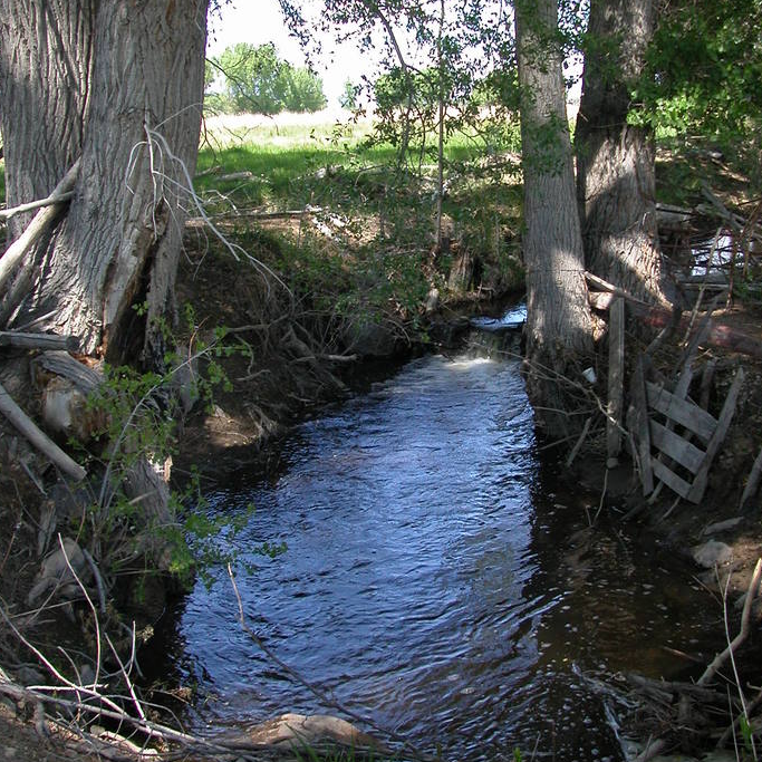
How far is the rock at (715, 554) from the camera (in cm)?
777.7
